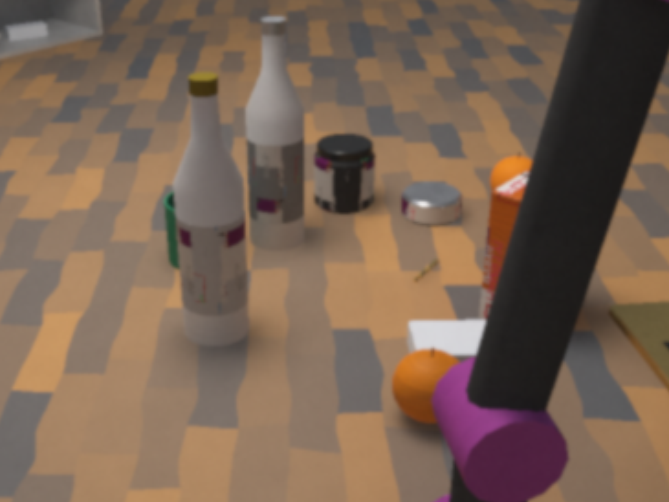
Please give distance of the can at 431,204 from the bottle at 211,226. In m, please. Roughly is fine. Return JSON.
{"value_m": 0.43}

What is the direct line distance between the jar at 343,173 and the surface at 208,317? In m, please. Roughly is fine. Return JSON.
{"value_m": 0.38}

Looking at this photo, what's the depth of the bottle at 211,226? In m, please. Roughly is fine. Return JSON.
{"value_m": 0.98}

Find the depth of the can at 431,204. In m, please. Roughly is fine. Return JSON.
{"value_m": 1.32}

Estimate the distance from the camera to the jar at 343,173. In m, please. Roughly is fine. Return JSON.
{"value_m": 1.33}

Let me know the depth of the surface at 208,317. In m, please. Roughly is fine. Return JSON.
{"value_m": 1.03}

